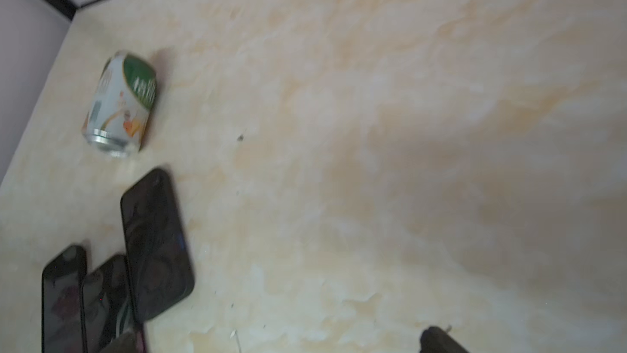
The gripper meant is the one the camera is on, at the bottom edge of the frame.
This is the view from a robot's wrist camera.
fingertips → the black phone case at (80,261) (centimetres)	36.8
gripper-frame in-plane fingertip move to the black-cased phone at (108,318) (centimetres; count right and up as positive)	-18.0, -17.8
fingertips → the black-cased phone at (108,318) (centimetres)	29.7
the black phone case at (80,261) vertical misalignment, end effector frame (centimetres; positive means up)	-16.2
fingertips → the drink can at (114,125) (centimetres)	33.6
